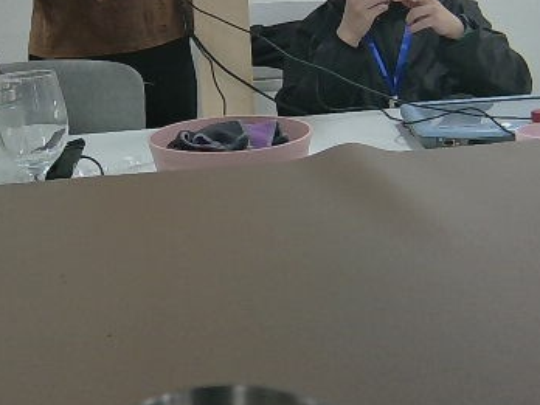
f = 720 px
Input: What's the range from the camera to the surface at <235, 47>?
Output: 125.8 cm.
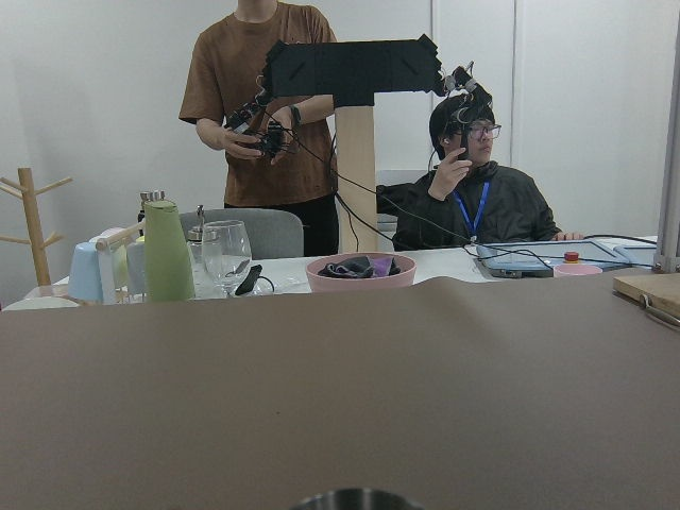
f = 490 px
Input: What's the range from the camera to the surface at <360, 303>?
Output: 64.4 cm.
